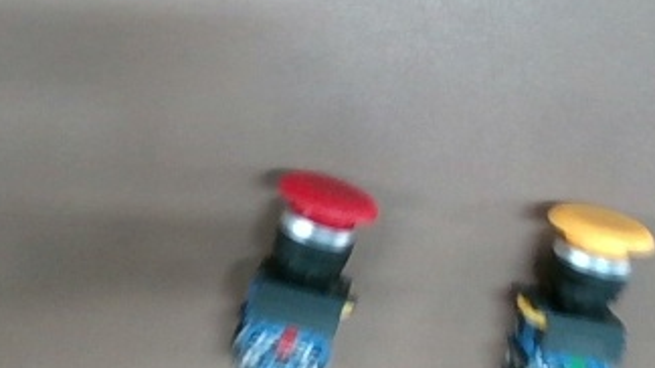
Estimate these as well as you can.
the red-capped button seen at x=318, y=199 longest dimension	4 cm
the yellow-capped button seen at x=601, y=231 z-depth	29 cm
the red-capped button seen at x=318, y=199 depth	28 cm
